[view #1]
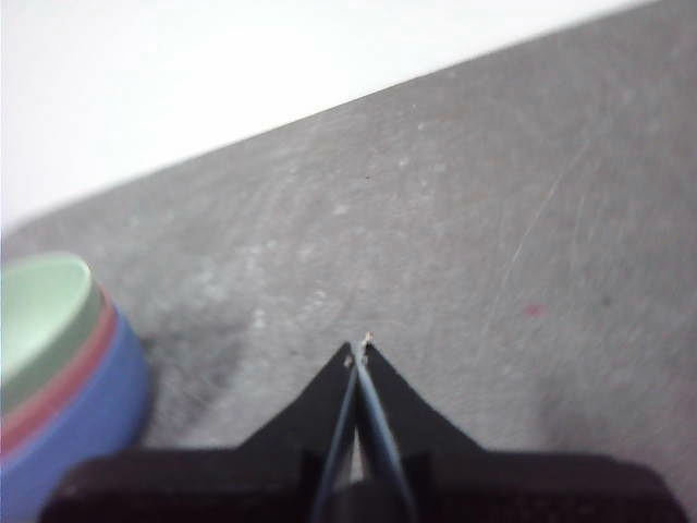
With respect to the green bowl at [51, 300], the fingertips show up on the right side of the frame.
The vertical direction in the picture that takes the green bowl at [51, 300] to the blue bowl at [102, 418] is down.
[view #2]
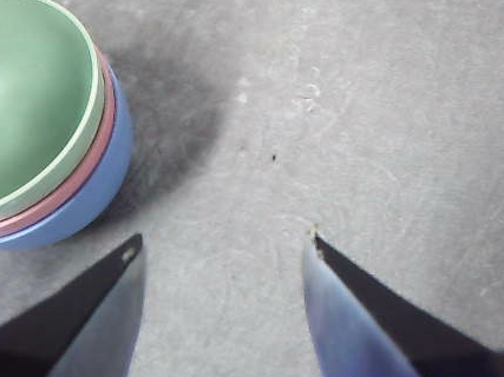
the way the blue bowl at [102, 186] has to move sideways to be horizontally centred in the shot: right.
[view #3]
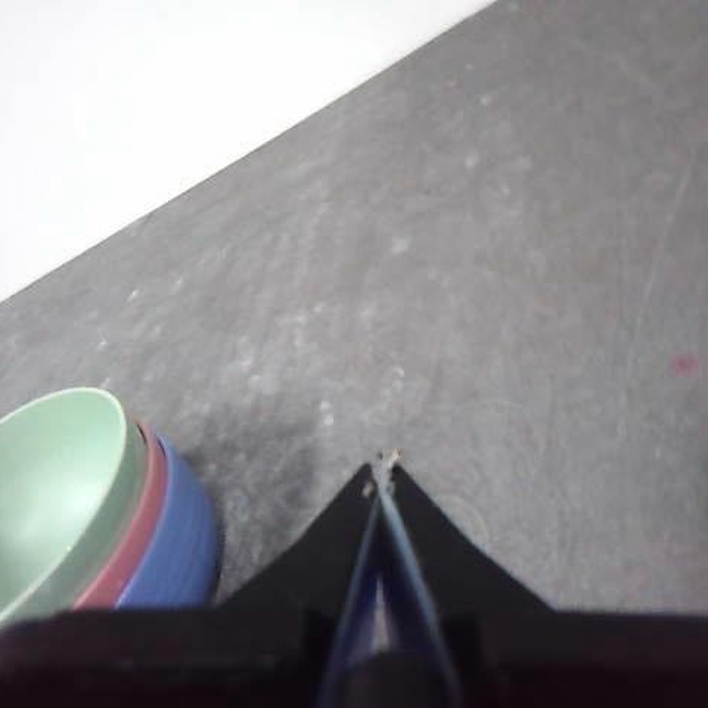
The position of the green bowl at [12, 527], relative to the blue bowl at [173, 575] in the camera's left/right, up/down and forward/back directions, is 11 cm to the left, 1 cm up and 7 cm forward.
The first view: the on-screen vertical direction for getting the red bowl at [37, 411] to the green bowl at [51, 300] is up
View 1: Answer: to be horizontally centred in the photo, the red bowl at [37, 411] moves right.
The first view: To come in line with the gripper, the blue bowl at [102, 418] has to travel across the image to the right.
